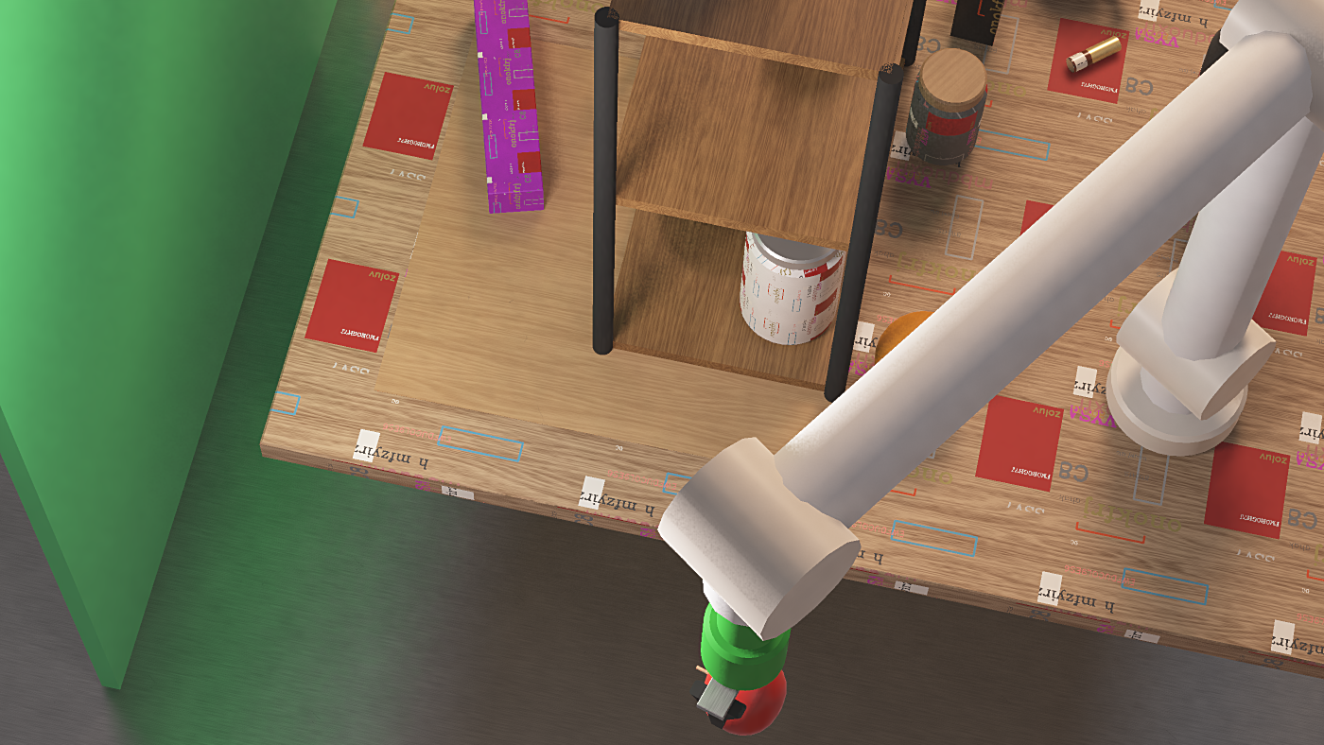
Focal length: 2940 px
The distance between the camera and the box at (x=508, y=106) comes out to 2.6 m.
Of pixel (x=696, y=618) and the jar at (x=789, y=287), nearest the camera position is the jar at (x=789, y=287).
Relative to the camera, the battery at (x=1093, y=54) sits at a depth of 2.6 m.
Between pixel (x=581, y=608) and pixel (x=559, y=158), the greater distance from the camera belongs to pixel (x=581, y=608).
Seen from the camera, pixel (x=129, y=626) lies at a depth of 3.1 m.
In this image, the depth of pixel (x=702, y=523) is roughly 1.8 m.
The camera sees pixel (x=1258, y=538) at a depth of 2.4 m.
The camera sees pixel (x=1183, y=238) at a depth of 2.6 m.
